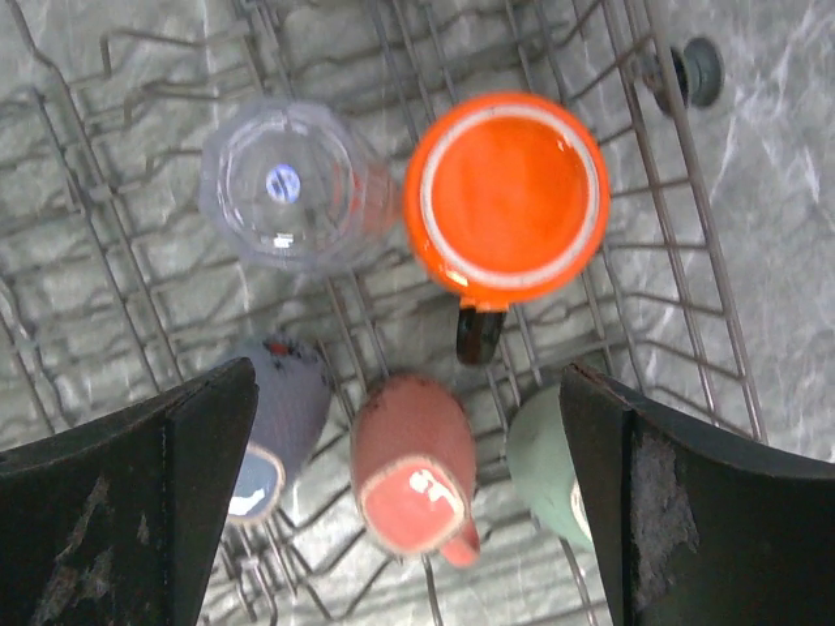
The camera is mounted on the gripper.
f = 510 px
Query: how much further forward from fingertips to the mint green cup at [540, 466]
Tell me briefly.
Result: 23 millimeters ahead.
Query: Is the tool tip closer to the grey-blue cup at [291, 372] or the orange mug at [505, 192]? Answer in a sentence.
Result: The orange mug is closer.
Query: Sideways, where's the mint green cup at [540, 466] compared to the fingertips? Tell me briefly.
Result: 61 millimeters right, approximately.
